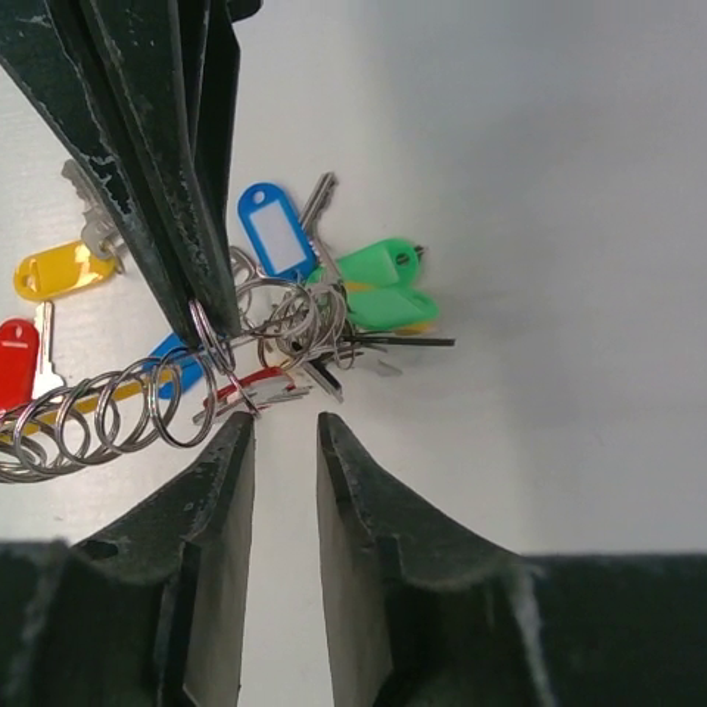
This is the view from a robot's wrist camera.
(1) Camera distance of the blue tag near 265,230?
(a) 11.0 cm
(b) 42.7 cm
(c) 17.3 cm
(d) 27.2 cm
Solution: d
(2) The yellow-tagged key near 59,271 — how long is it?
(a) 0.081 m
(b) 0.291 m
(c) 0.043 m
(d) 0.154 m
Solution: c
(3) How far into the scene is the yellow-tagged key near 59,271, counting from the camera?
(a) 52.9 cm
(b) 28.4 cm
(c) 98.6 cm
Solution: b
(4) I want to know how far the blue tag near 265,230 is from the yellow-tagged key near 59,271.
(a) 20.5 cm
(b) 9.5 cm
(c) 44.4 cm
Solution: b
